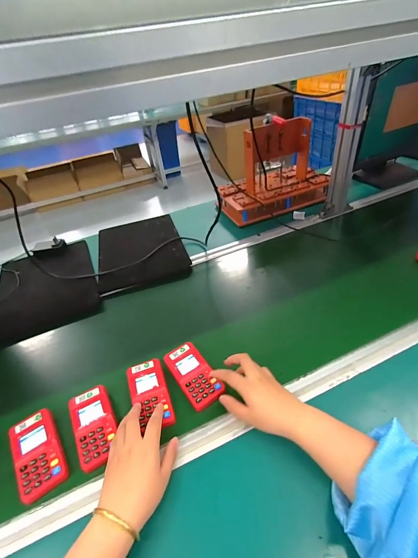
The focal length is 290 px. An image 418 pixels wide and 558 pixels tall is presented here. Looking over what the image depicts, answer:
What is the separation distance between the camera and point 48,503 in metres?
0.401

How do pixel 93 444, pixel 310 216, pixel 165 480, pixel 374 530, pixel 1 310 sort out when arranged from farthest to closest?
pixel 310 216 → pixel 1 310 → pixel 93 444 → pixel 165 480 → pixel 374 530

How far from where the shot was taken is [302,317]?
72.5 cm

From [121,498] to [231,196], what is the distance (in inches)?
31.67

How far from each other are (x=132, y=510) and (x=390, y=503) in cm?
28.6

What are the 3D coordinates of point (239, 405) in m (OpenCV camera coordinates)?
(0.046, 0.191, 0.441)

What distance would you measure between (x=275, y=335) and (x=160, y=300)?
299 mm

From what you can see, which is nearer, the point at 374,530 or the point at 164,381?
the point at 374,530

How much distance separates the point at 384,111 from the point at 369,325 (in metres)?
0.700

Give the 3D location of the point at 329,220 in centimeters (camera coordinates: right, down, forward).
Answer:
(38.2, -18.4, 92.3)

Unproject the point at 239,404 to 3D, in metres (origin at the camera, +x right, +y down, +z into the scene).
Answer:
(0.046, 0.190, 0.441)

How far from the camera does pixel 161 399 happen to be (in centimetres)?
48.7

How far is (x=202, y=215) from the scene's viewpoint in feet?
3.412

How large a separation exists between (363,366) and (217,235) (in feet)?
1.775

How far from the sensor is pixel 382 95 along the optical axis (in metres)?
0.873

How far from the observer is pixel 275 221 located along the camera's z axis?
0.932 meters

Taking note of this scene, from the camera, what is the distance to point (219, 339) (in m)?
0.700

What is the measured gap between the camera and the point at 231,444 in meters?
0.433

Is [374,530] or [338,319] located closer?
[374,530]

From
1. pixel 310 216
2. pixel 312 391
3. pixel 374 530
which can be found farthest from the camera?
pixel 310 216

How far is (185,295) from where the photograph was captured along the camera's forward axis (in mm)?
742

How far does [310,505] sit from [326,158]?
1000 millimetres

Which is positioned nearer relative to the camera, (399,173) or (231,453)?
(231,453)
